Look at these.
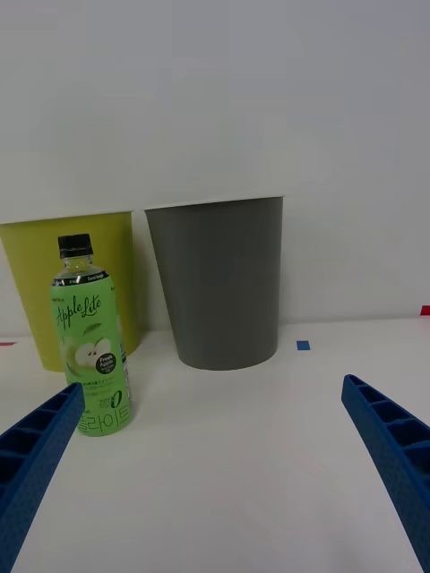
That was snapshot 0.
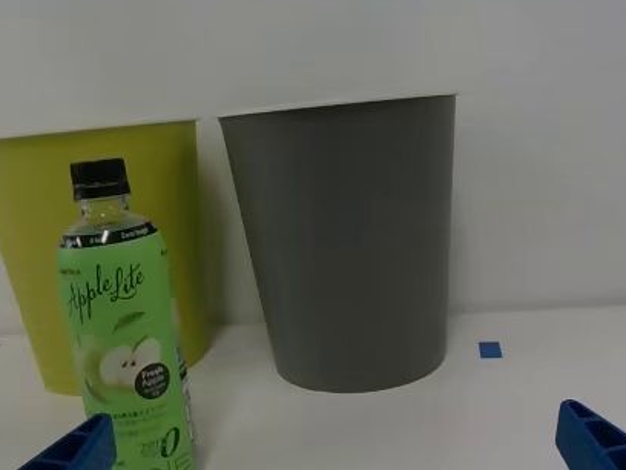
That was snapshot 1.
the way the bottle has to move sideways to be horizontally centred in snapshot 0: right.
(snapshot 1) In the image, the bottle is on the left.
